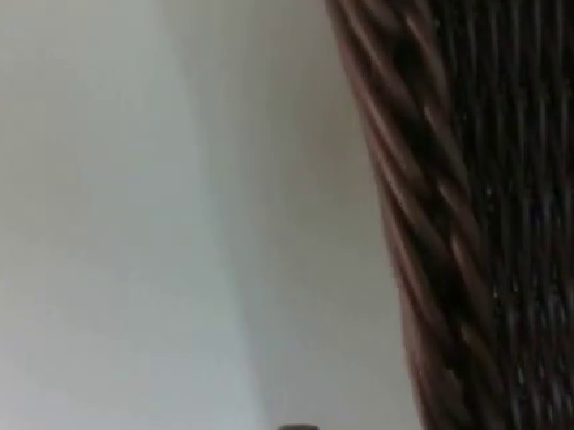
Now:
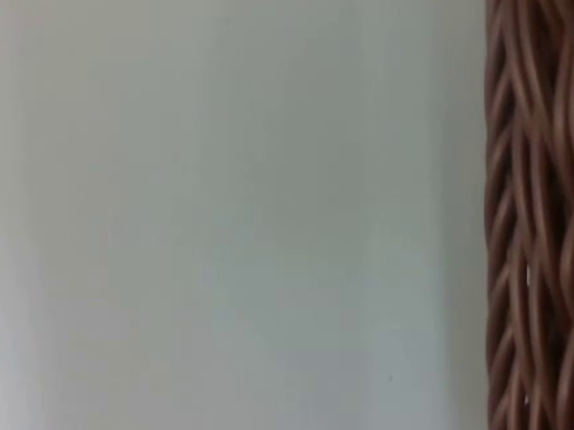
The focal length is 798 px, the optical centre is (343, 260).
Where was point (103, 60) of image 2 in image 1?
[374, 424]
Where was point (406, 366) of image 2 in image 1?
out of view
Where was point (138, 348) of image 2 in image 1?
out of view
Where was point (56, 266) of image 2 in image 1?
out of view
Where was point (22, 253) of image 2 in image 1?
out of view
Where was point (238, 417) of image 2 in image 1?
out of view
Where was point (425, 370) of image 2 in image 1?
out of view
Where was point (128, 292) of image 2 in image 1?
out of view
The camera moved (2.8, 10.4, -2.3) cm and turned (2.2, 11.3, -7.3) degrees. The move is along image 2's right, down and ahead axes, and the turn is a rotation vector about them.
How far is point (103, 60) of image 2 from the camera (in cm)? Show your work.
In image 1: (374, 424)
Lens distortion: small
Without the rotation = (374, 424) rotated by (-2.2, -11.3, 7.3) degrees = (192, 451)
Parallax in y = 451 − 60 = 391 px
Pixels from centre = 451 − 260 = 191 px
Depth = (focal length × move down − pixels from centre × move ahead) ÷ parallax = (798 × 10.4 − 191 × (-2.3)) ÷ 391 = (8299.2 − (-439.3)) ÷ 391 = 8738.5 ÷ 391 = 22.3 cm
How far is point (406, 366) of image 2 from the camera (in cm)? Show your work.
In image 1: out of view, so can't triangulate
Estimated depth ≈ 27.8 cm
